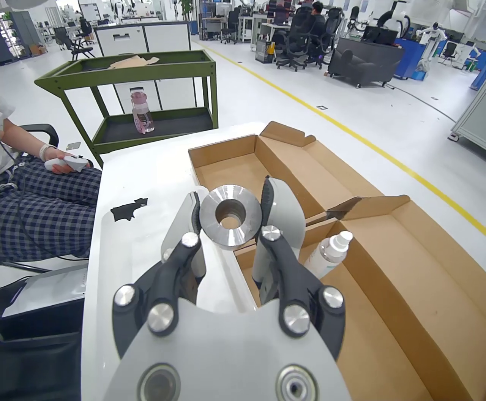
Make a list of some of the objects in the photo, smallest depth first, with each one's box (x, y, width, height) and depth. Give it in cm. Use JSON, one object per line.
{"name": "cardboard box", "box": [235, 219, 197, 182], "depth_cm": 24.3}
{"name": "white spray bottle", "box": [304, 231, 49, 48], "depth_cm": 25.4}
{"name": "black tape piece", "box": [110, 198, 38, 24], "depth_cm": 33.5}
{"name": "pink water bottle", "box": [130, 87, 25, 47], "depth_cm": 103.5}
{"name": "green utility cart", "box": [35, 51, 183, 116], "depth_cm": 105.2}
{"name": "white cabinet", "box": [95, 21, 101, 93], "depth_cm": 148.7}
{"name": "black office chair", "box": [347, 6, 19, 27], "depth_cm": 308.6}
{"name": "black office chair", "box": [270, 7, 45, 51], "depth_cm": 314.3}
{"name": "black office chair", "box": [306, 7, 36, 62], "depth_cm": 348.3}
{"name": "black office chair", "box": [275, 14, 41, 58], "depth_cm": 352.4}
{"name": "black office chair", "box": [54, 27, 41, 34], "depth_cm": 380.5}
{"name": "black office chair", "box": [76, 17, 18, 28], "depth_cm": 387.6}
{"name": "black office chair", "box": [221, 9, 17, 35], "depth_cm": 457.8}

